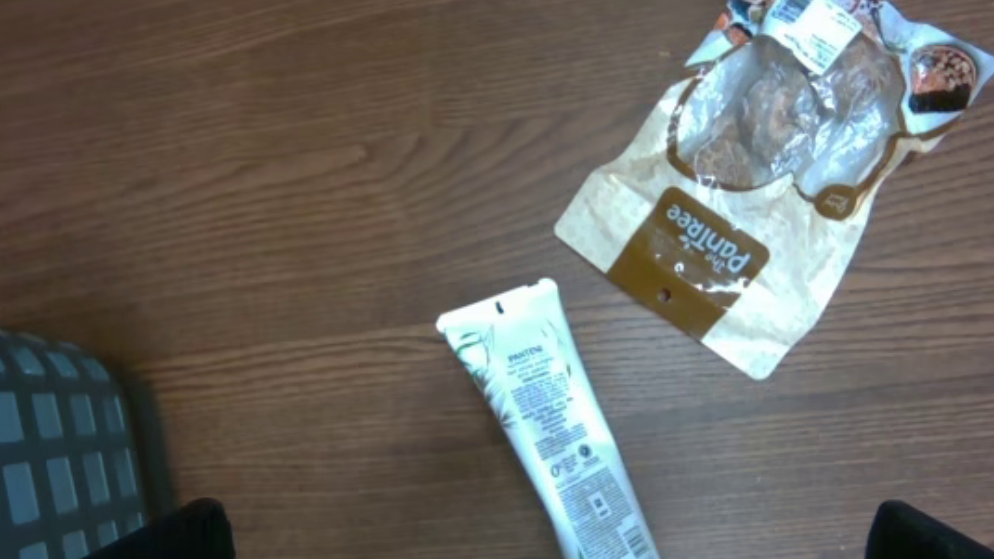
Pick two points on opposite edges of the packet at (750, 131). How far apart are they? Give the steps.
True span: about 13.8 cm
Edge pixels: (682, 82), (869, 216)
Span in the image = sqrt((869 - 682)^2 + (216 - 82)^2) = 230 px
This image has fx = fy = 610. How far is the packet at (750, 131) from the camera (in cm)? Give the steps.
Distance from the camera = focal length * true span / span in the image = 610 * 13.8 / 230 = 36.6 cm
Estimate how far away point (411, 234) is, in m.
0.387
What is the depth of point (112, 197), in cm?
40.8
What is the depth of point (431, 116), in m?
0.393
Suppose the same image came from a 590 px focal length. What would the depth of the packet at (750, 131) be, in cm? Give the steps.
Distance from the camera = focal length * true span / span in the image = 590 * 13.8 / 230 = 35.4 cm
